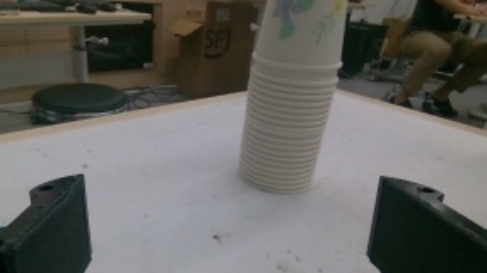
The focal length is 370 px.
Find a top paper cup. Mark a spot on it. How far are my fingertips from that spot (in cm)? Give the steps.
Where the fingertips would meet: pixel (230, 213), depth ≈ 11.2 cm
Top paper cup: pixel (301, 34), depth ≈ 26.9 cm
Ahead = object depth - fingertip depth = 26.9 - 11.2 = 15.7 cm
Right of the fingertips ≈ 6.7 cm
Down from the fingertips ≈ -12.1 cm
Distance = √(ahead² + right² + down²) = √(15.7² + 6.7² + (-12.1)²) = 20.9 cm
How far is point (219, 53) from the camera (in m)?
2.48
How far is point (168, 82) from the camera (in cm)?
282.6
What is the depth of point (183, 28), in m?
2.42
